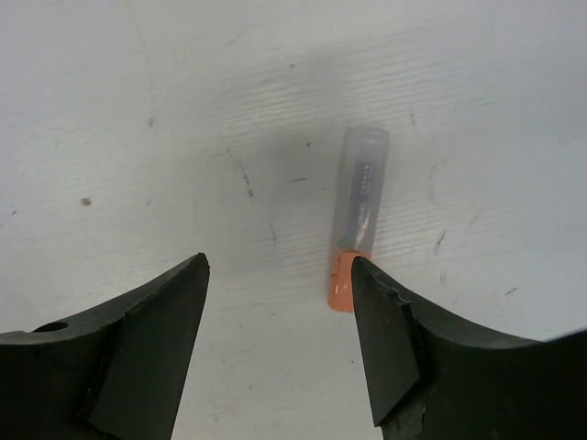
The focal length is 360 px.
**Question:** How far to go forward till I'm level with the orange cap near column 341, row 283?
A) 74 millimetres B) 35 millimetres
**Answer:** B

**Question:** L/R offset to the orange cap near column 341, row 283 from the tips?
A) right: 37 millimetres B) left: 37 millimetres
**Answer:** A

